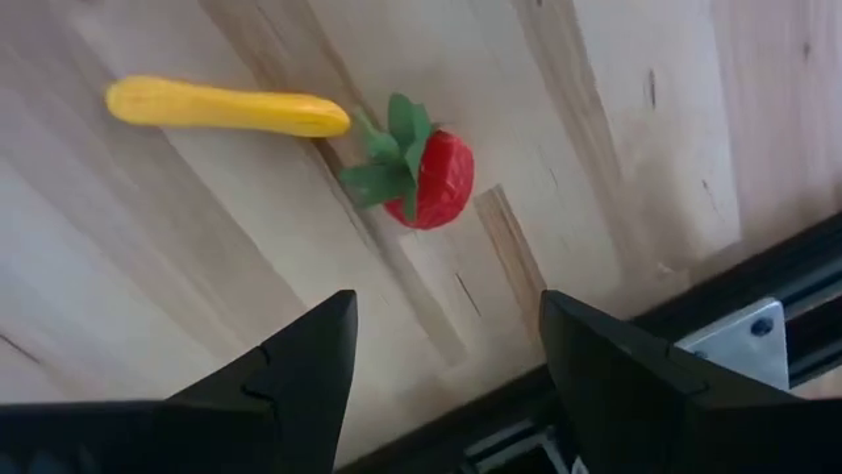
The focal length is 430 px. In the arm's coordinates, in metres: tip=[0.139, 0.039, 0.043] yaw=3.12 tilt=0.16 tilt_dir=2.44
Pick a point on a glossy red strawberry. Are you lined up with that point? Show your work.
Glossy red strawberry: at (416, 178)
Going straight down, the gripper lands at: (428, 218)
Gap right in the picture ≈ -0.008 m
Gap up in the picture ≈ 0.026 m
Picture right, in the arm's axes = (cos(yaw), sin(yaw)) = (cos(3.12), sin(3.12)) = (-1.000, 0.022)
Picture up, in the arm's axes = (-sin(yaw), cos(yaw)) = (-0.022, -1.000)
Move = gap right × picture right + gap up × picture up = -0.008 × (-1.000, 0.022) + 0.026 × (-0.022, -1.000) = (0.007, -0.026) m
New position = tip + move = (0.139, 0.039) + (0.007, -0.026) = (0.146, 0.013) m
Distance to move = √(0.007² + (-0.026)²) = 0.027 m
Lined up (within 0.02 m)? 0.027 ≥ 0.02, so no
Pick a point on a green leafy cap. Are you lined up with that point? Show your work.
Green leafy cap: at (382, 182)
Going straight down, the gripper lands at: (428, 218)
Gap right in the picture ≈ -0.018 m
Gap up in the picture ≈ 0.024 m
Picture right, in the arm's axes = (cos(yaw), sin(yaw)) = (cos(3.12), sin(3.12)) = (-1.000, 0.022)
Picture up, in the arm's axes = (-sin(yaw), cos(yaw)) = (-0.022, -1.000)
Move = gap right × picture right + gap up × picture up = -0.018 × (-1.000, 0.022) + 0.024 × (-0.022, -1.000) = (0.017, -0.024) m
New position = tip + move = (0.139, 0.039) + (0.017, -0.024) = (0.156, 0.015) m
Distance to move = √(0.017² + (-0.024)²) = 0.029 m
Lined up (within 0.02 m)? 0.029 ≥ 0.02, so no
